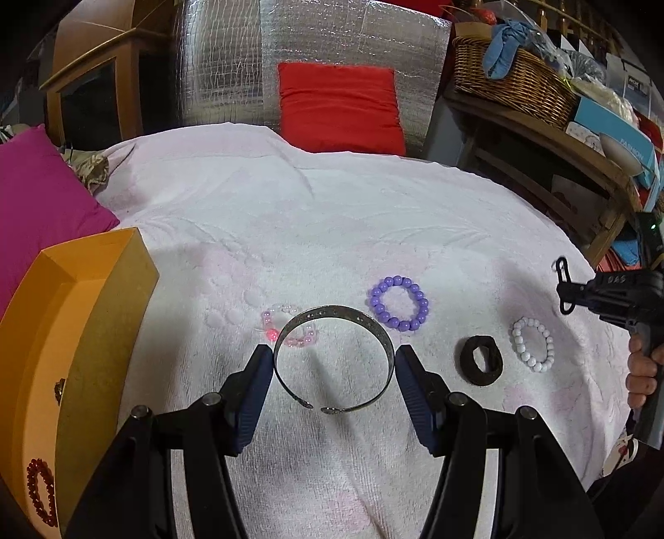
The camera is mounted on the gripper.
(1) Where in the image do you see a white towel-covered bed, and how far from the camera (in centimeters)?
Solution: (332, 216), 32.5cm
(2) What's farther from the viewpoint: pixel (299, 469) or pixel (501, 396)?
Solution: pixel (501, 396)
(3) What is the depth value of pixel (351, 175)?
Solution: 43.9cm
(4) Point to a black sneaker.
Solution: No black sneaker in view, so I can't say.
